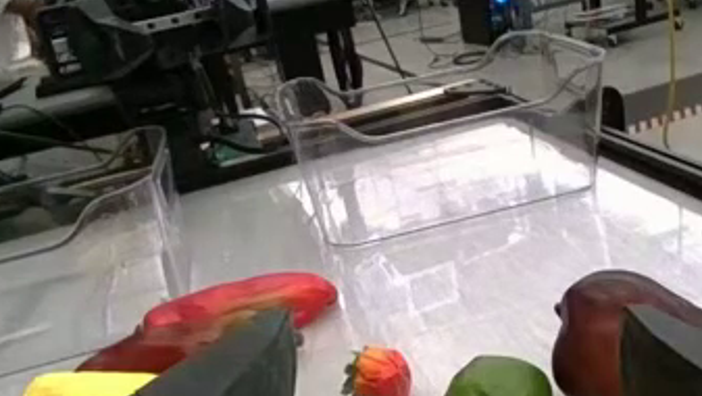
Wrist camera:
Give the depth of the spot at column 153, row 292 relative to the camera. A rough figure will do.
48 centimetres
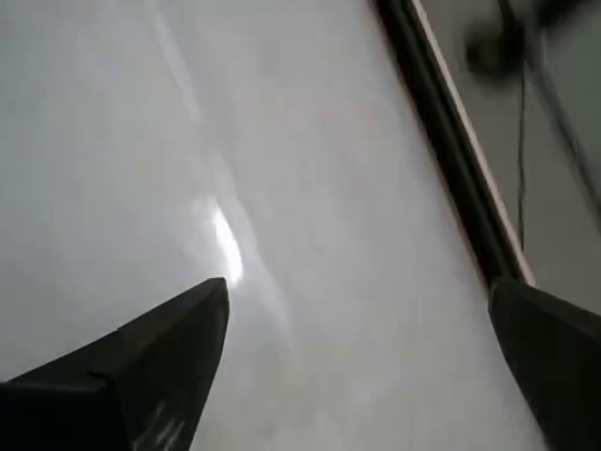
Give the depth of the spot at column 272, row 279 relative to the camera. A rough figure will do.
26 centimetres
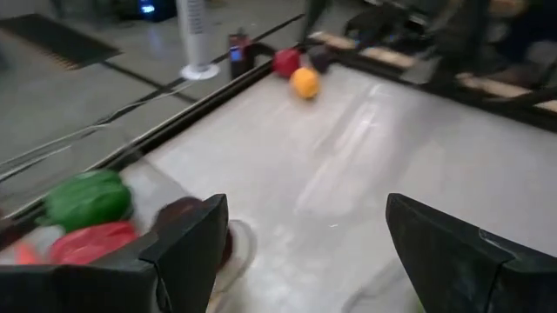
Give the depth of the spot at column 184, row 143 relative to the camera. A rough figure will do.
47 centimetres
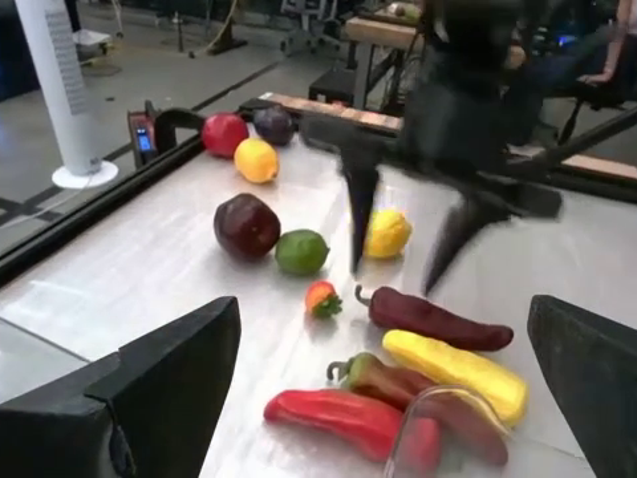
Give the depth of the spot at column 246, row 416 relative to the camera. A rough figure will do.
32 centimetres
